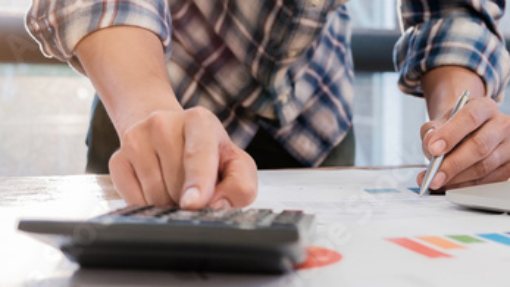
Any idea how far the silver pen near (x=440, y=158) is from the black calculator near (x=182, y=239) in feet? 1.4
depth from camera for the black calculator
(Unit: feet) 2.4
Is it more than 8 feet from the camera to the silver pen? no
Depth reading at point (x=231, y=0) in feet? 4.5
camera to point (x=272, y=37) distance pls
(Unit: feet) 4.5
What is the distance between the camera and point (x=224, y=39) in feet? 4.6
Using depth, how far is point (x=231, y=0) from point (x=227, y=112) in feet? 0.5
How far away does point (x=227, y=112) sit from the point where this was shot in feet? 4.7
